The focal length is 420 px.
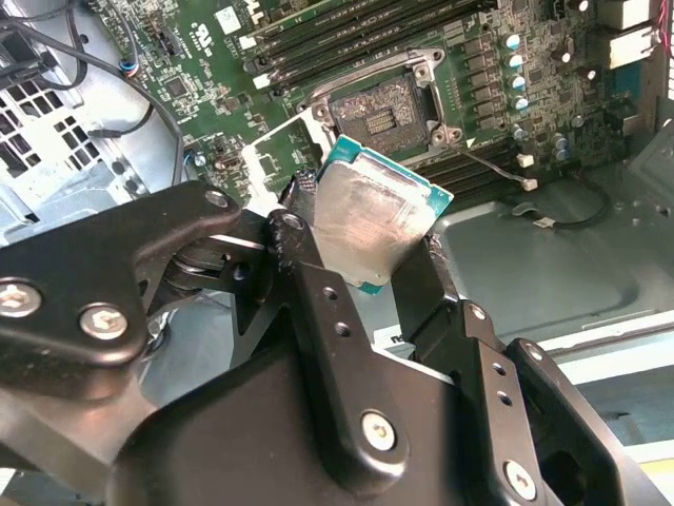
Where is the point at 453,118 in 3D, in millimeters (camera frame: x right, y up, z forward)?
(82, 92, 290)

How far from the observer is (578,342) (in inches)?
8.06

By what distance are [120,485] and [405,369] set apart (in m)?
0.06

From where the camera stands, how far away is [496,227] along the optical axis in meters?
0.31

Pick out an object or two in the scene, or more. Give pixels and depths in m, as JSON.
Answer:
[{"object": "cover", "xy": [276, 158], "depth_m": 0.310}, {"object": "chip", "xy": [363, 221], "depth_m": 0.145}]

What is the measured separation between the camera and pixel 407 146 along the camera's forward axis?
0.30 meters

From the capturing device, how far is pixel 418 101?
28.1 cm

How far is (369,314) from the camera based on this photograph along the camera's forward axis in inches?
11.16

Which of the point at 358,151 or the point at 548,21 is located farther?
the point at 548,21

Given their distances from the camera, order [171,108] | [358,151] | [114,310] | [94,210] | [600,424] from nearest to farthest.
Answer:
[114,310] < [600,424] < [358,151] < [94,210] < [171,108]

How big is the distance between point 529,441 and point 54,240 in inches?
3.58

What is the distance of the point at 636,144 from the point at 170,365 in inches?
14.47

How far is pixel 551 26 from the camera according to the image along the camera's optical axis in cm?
25.6

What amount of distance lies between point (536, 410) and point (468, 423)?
0.03 m

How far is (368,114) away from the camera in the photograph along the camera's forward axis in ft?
0.94

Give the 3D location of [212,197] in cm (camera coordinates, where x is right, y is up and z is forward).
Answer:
(-3.1, 1.3, 10.4)

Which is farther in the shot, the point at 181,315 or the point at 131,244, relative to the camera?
the point at 181,315

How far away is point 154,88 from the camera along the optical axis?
28.1 cm
